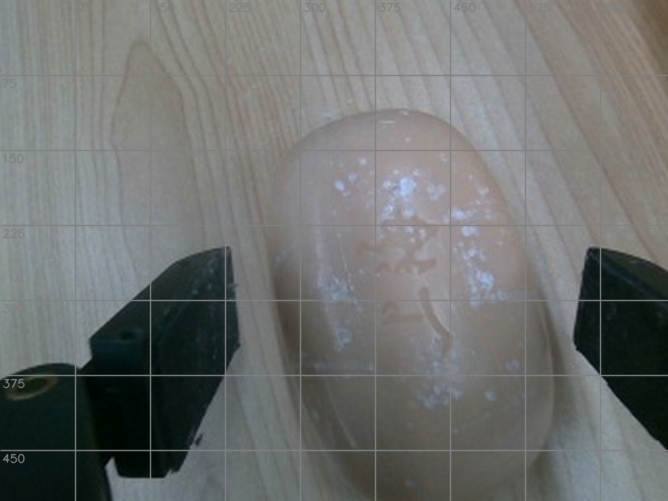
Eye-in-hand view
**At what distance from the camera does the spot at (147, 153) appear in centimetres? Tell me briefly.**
Roughly 13.5 centimeters from the viewpoint.

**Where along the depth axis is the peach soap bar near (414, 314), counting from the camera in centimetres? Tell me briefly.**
Around 8.9 centimeters.

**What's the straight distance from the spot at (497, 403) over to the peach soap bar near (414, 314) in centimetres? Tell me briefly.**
Around 2.4 centimeters, point to point.

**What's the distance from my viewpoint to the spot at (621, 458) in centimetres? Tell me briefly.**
10.3 centimeters.

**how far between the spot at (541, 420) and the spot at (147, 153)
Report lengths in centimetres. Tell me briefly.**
Just about 12.2 centimeters.

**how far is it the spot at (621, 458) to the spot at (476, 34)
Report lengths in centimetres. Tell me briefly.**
Roughly 12.1 centimeters.

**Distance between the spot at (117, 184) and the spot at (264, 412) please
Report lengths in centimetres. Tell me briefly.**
The distance is about 7.6 centimeters.

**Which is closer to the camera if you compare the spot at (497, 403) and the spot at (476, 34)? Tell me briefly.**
I'd say the spot at (497, 403).

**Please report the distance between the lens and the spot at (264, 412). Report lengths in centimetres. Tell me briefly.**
About 11.4 centimeters.

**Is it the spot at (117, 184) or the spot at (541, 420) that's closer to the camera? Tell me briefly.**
Should be the spot at (541, 420).

